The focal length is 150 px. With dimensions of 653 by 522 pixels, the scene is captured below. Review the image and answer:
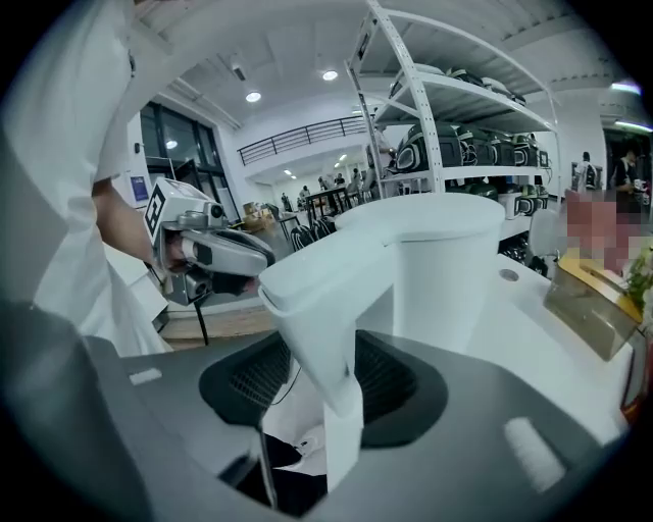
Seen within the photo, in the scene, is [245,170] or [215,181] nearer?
[215,181]

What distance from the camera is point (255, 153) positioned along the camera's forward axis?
5525mm

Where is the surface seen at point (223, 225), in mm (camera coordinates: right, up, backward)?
(-150, 46, -207)

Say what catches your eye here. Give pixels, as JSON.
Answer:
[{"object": "white shelving rack", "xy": [459, 102]}, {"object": "electric kettle", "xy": [439, 275]}]

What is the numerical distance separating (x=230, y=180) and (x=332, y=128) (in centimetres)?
451.9

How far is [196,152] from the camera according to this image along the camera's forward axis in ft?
11.321

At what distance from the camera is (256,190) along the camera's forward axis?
633.8cm

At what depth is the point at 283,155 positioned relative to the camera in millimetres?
5670

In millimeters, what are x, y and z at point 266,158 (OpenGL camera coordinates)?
(-2389, 4132, -5672)

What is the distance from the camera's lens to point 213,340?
115.2cm

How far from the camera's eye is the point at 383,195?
1.066m

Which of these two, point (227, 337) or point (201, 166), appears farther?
point (201, 166)

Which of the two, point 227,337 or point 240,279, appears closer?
point 240,279

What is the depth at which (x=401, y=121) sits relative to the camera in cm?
85.2

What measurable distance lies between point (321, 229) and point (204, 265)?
5.707ft

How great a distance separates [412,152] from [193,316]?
2.579 m

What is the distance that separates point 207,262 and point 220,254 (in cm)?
2.1

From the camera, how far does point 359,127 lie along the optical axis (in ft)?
17.059
